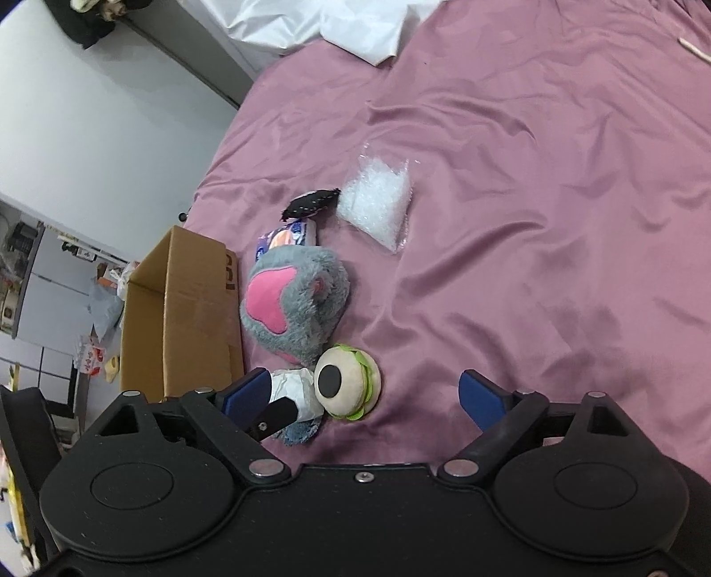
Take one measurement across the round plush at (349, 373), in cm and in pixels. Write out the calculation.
Actual size ≈ 5.2 cm
Endpoints: (335, 418), (358, 348)
Size in the image = √((358 - 335)² + (418 - 348)²) = 74 px
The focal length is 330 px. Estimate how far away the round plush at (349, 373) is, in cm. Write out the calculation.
Depth = focal length × actual size / size in the image = 330 × 5.2 / 74 = 23.2 cm
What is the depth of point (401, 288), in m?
0.23
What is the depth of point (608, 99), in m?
0.19
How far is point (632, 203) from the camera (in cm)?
16.2
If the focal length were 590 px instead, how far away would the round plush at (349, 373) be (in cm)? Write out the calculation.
Depth = focal length × actual size / size in the image = 590 × 5.2 / 74 = 41.5 cm
